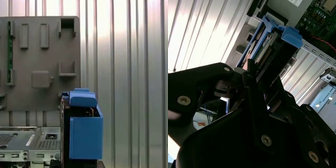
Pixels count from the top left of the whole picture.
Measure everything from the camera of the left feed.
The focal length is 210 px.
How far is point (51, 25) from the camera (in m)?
0.48
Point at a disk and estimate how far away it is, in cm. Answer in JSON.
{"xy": [85, 134], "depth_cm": 12.2}
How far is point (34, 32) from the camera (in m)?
0.48
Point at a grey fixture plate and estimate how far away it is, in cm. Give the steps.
Pixel: (35, 63)
Endpoints: (34, 16), (34, 110)
Size in the image = 110 − 16 = 94 px
Physical size ≈ 21.5 cm
Depth = focal length × physical size ÷ size in the image = 210 × 21.5 ÷ 94 = 48.0 cm
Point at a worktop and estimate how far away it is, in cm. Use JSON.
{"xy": [154, 57], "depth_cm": 48.8}
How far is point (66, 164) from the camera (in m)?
0.13
